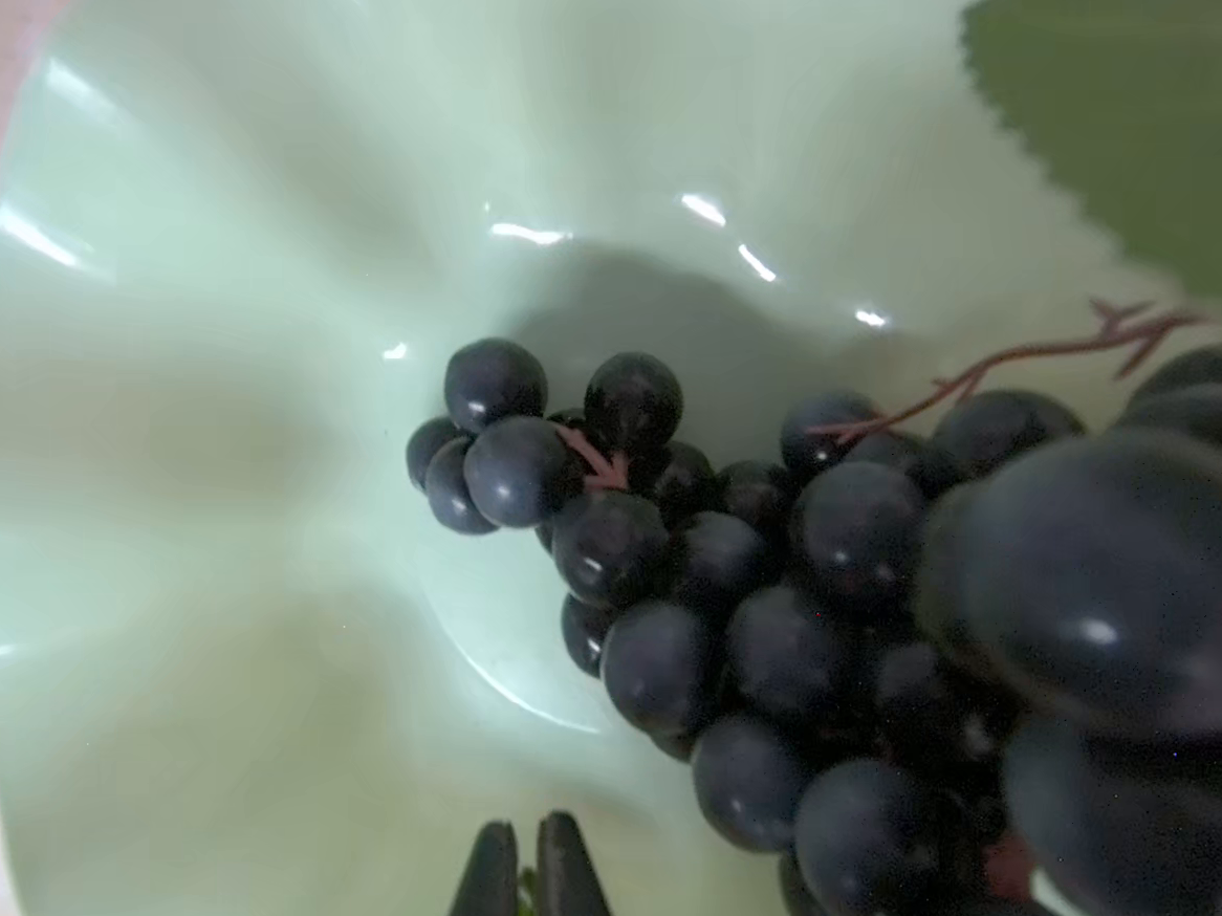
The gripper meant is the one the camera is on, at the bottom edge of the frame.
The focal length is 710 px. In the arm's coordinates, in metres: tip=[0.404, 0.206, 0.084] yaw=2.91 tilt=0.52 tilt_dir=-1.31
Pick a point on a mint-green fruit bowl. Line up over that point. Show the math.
Mint-green fruit bowl: at (198, 292)
Where the gripper would land: (596, 685)
Gap right in the image ≈ -0.073 m
Gap up in the image ≈ 0.080 m
Image right, in the arm's axes = (cos(yaw), sin(yaw)) = (cos(2.91), sin(2.91)) = (-0.973, 0.230)
Image up, in the arm's axes = (-sin(yaw), cos(yaw)) = (-0.230, -0.973)
Move = gap right × image right + gap up × image up = -0.073 × (-0.973, 0.230) + 0.080 × (-0.230, -0.973) = (0.053, -0.095) m
Target = tip + move = (0.404, 0.206) + (0.053, -0.095) = (0.457, 0.111) m
Length of the move = √(0.053² + (-0.095)²) = 0.109 m
Already lined up (within 0.02 m)? 0.109 ≥ 0.02, so no
